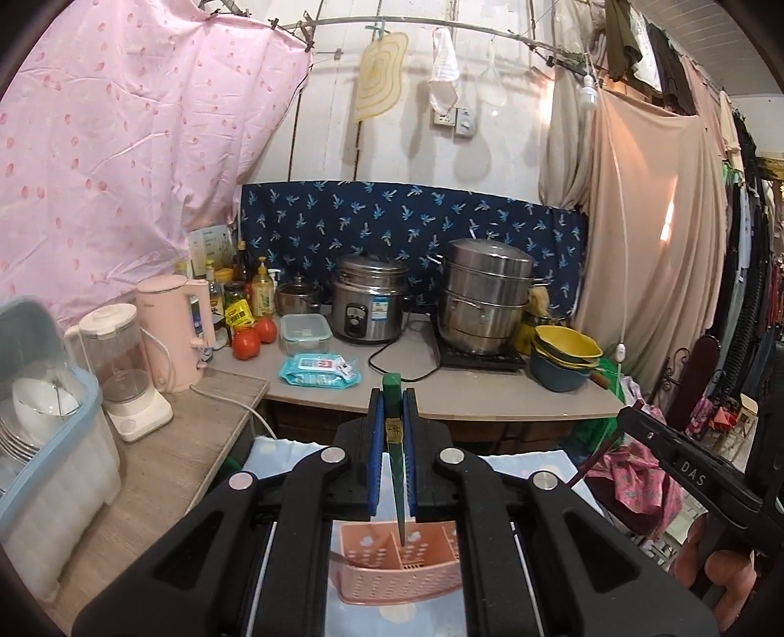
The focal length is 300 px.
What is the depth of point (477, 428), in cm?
82.4
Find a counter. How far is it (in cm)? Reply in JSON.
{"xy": [490, 397], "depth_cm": 75.1}
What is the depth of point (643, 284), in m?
0.96
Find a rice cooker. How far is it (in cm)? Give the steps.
Location: (369, 305)
Edges: (332, 297), (403, 302)
Apparent size = sqrt((403 - 332)^2 + (302 - 297)^2) = 71 px
True size ≈ 22.5 cm
Distance = focal length * true size / apparent size = 300 * 22.5 / 71 = 95.1 cm
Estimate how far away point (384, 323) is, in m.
0.94
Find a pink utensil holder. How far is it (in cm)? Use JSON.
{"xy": [399, 570], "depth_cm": 21.8}
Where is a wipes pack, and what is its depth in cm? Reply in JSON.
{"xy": [319, 370], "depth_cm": 71.9}
